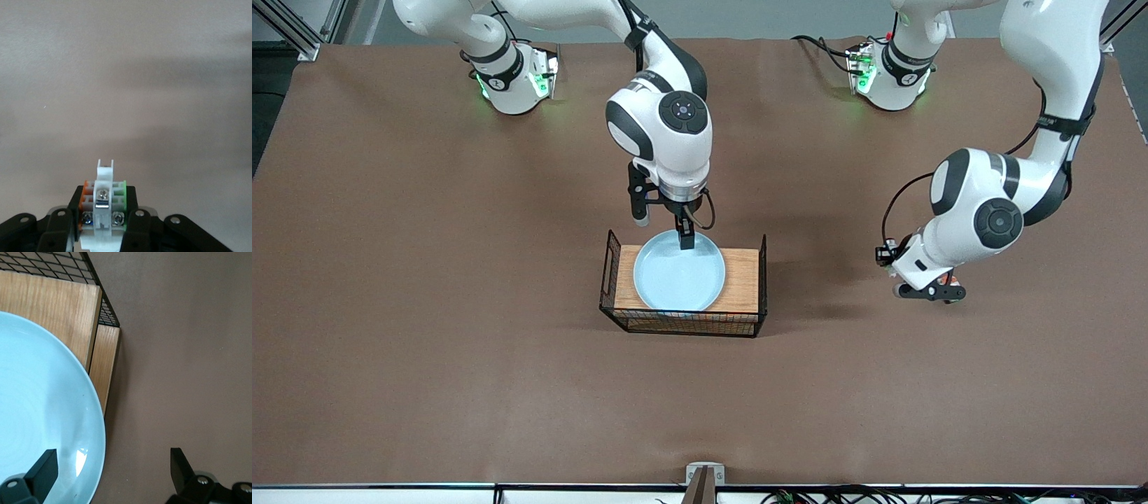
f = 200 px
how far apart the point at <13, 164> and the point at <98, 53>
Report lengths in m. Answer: 0.177
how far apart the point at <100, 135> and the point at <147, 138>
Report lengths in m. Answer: 0.058
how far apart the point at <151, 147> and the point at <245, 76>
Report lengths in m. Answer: 0.140
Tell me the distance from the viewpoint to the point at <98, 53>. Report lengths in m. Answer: 0.224
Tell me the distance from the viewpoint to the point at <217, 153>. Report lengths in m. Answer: 0.273
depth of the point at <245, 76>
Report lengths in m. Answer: 0.244
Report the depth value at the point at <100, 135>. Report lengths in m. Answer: 0.253
